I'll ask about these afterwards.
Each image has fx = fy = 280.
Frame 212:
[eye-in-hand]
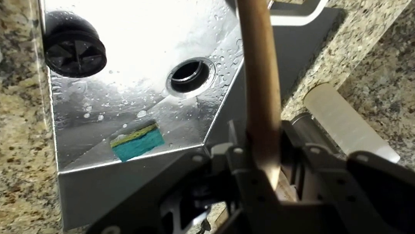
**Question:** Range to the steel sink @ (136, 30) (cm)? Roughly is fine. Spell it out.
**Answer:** forty-six centimetres

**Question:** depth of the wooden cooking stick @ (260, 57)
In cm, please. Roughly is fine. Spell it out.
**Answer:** fifteen centimetres

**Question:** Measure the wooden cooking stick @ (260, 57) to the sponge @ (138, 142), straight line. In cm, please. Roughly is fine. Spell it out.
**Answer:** fifty-six centimetres

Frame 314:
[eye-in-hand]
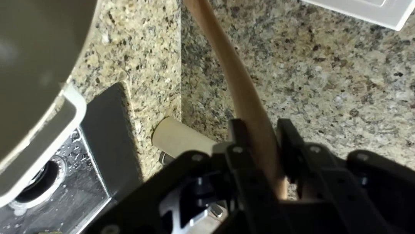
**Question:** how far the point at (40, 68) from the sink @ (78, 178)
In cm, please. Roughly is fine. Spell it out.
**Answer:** fifty-six centimetres

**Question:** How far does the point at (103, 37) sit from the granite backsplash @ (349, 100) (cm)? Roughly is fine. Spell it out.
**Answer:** thirty centimetres

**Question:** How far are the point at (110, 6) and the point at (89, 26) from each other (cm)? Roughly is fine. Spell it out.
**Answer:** seventeen centimetres

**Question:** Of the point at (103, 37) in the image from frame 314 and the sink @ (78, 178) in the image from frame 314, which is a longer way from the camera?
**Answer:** the sink @ (78, 178) in the image from frame 314

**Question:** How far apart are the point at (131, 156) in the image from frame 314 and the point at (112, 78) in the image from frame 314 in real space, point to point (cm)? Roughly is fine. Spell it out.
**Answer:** twenty-two centimetres

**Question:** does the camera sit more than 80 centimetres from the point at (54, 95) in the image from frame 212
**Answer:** no

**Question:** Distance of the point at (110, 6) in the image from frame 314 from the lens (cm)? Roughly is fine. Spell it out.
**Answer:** twenty-nine centimetres

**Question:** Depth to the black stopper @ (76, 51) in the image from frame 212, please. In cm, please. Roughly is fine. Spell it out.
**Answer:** forty-one centimetres

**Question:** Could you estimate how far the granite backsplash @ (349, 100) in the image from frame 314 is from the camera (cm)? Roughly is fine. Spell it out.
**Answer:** thirty-five centimetres

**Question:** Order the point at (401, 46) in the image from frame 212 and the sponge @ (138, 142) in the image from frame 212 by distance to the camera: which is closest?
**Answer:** the point at (401, 46) in the image from frame 212

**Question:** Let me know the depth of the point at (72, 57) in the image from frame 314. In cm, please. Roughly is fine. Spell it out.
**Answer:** fifteen centimetres

